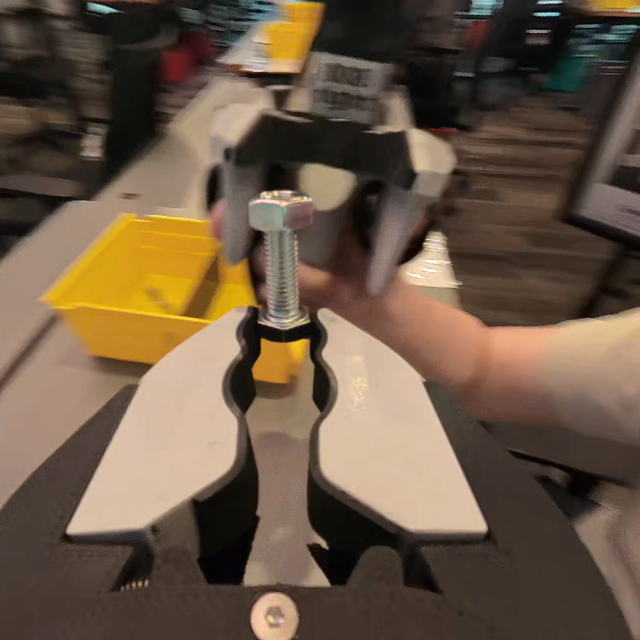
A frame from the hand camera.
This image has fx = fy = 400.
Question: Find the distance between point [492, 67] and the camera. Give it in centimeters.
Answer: approximately 396.9 centimeters

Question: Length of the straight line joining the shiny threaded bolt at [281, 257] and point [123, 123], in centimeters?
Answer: approximately 122.8 centimeters

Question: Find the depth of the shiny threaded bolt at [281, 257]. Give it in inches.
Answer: approximately 4.5 inches

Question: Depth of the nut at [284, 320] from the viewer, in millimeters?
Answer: approximately 122 millimeters

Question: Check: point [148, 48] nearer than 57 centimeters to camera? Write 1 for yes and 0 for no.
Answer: 0

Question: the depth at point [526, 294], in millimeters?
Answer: approximately 1868 millimeters

